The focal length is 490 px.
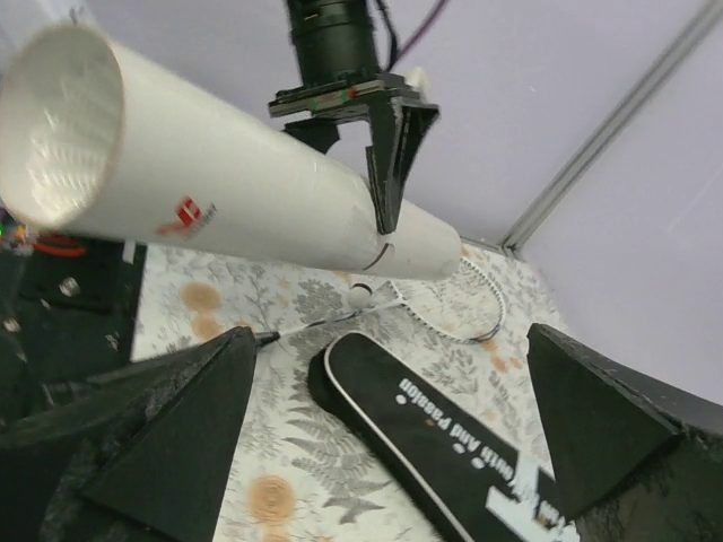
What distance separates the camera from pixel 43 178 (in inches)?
6.66

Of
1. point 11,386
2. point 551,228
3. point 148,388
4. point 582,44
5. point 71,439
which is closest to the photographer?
point 71,439

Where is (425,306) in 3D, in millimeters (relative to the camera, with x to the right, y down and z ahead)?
(91, 50, 687)

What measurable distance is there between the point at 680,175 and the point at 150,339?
797 millimetres

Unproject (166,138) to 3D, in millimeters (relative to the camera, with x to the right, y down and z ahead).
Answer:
(-63, -43, 162)

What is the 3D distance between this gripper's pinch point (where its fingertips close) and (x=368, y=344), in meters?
0.400

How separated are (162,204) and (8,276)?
1.102 feet

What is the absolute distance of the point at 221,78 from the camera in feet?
2.358

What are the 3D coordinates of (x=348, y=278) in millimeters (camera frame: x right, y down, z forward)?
(-16, 10, 651)

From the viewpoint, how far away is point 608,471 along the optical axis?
0.297ft

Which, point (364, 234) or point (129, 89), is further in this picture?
point (364, 234)

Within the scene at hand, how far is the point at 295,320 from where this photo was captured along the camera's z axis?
21.59 inches

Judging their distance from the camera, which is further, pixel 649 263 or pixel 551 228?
pixel 551 228

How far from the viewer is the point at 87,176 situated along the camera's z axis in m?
0.171

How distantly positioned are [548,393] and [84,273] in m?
0.440

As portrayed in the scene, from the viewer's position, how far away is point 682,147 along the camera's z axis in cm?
75.8

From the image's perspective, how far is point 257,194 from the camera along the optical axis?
0.682 feet

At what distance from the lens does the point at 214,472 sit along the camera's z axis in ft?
0.386

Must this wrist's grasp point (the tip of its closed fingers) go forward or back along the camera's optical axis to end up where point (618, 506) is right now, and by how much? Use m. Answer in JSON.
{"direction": "back", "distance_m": 0.062}

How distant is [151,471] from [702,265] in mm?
818

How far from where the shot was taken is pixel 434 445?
0.483m

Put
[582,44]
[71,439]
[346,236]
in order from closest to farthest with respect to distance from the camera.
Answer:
[71,439], [346,236], [582,44]

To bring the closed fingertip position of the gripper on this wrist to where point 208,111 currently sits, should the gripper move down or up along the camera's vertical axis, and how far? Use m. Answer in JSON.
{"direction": "up", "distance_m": 0.079}

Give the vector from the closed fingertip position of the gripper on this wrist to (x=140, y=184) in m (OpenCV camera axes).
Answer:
(-0.078, -0.047, 0.009)

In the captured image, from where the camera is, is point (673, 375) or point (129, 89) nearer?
point (129, 89)

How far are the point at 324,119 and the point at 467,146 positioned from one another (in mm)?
568

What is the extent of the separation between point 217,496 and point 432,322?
0.564 metres
